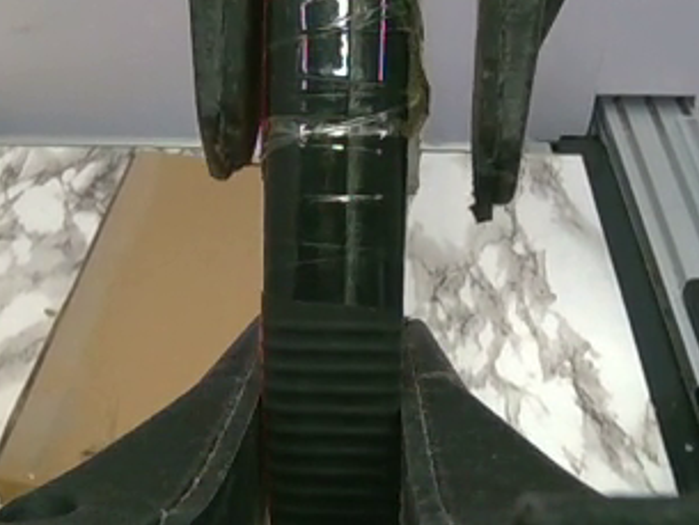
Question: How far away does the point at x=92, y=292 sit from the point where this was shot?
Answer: Approx. 55.7cm

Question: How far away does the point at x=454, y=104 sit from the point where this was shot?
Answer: Approx. 78.5cm

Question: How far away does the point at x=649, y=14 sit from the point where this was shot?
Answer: Approx. 73.4cm

